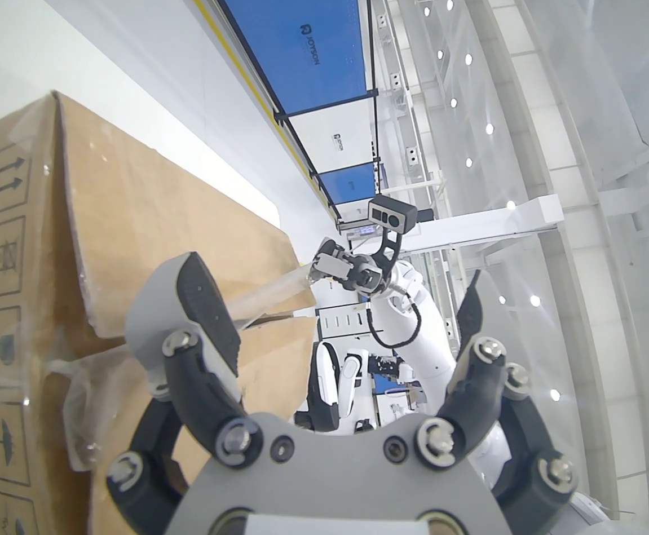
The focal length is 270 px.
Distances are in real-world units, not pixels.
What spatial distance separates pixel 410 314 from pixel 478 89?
758.0cm

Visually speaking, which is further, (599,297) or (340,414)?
(599,297)

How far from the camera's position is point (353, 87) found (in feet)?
8.56

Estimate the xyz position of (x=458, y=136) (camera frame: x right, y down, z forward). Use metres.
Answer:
(3.332, -3.276, 6.351)

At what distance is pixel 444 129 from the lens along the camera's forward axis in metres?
6.38

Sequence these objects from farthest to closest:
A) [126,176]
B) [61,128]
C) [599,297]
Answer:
[599,297] > [126,176] > [61,128]

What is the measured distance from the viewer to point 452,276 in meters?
6.81

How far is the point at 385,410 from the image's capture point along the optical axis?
210.22 inches

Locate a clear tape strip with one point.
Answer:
[272,291]

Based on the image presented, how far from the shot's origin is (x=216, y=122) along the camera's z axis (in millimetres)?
1866

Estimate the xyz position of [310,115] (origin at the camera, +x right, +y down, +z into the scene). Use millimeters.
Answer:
(-153, -1713, 2958)

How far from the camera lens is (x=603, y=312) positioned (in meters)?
4.20

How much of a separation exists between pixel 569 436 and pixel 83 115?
7.42m

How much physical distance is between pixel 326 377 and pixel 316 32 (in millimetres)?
2794

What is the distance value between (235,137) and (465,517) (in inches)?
95.80

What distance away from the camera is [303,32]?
203.6 centimetres

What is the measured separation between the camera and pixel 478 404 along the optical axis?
0.07m

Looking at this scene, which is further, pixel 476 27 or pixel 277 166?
pixel 476 27
